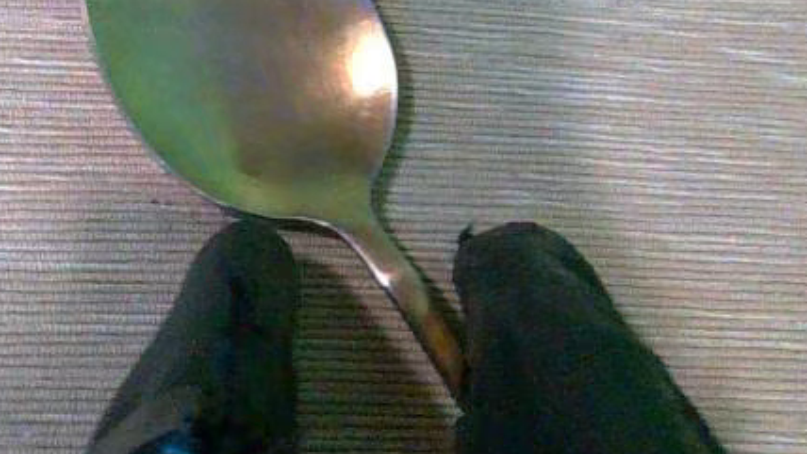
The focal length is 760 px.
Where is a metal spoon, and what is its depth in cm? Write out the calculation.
Position in the image: (238, 32)
Endpoints: (191, 183), (388, 30)
Span in the image = √((388 − 191)² + (183 − 30)²) = 249 px
True span ≈ 3.7 cm
Depth = focal length × true span / span in the image = 760 × 3.7 / 249 = 11.3 cm
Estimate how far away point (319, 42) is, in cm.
11.1
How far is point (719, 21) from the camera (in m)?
0.127
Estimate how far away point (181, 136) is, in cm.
10.7
